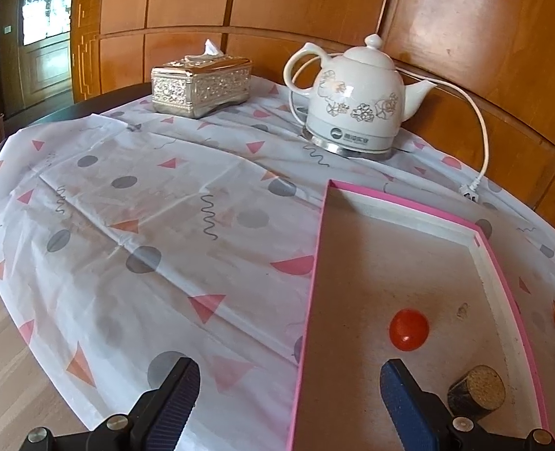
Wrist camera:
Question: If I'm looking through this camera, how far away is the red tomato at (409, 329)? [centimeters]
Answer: Its depth is about 17.2 cm.

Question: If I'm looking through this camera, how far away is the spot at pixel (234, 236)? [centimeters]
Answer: Its depth is about 25.4 cm.

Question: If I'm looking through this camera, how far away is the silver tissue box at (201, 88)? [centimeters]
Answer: Its depth is about 46.3 cm.

